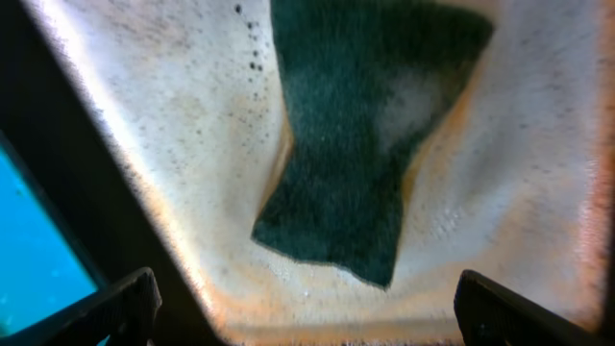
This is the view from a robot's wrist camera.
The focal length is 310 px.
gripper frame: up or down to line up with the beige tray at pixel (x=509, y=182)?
It's up.
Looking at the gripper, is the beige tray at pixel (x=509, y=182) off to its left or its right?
It's right for the beige tray at pixel (x=509, y=182).
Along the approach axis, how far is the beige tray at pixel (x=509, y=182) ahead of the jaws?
Roughly 22 millimetres ahead of the tips.
